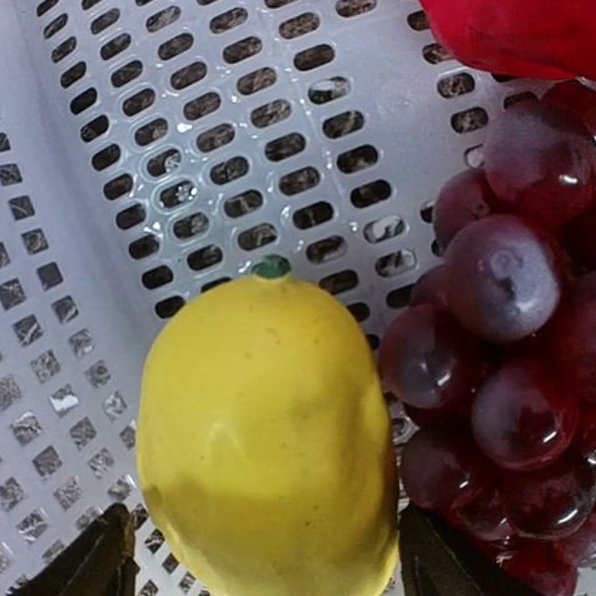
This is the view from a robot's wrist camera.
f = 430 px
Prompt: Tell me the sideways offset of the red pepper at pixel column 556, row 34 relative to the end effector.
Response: Just about 38 mm to the right.

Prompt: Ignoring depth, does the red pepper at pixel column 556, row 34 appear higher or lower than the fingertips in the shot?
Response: In the shot, the red pepper at pixel column 556, row 34 appears higher than the fingertips.

